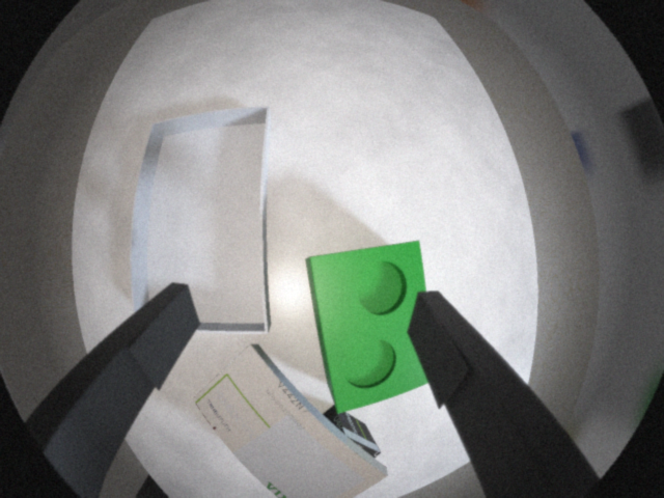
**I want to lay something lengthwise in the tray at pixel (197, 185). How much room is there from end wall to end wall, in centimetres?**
~15 cm

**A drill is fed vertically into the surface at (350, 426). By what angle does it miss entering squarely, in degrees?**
~90 deg

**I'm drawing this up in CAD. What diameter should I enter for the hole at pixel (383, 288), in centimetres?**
~3 cm

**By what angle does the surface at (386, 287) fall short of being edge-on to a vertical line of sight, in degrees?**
~90 deg

